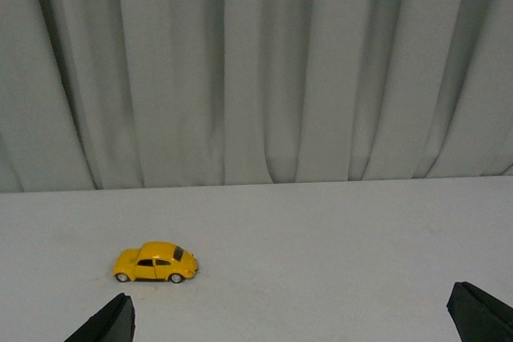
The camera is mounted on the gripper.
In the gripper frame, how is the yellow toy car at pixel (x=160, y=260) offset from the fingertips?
Left by 4.2 inches, then down by 8.5 inches, then forward by 11.7 inches.
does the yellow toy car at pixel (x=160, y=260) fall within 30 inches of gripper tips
Yes.
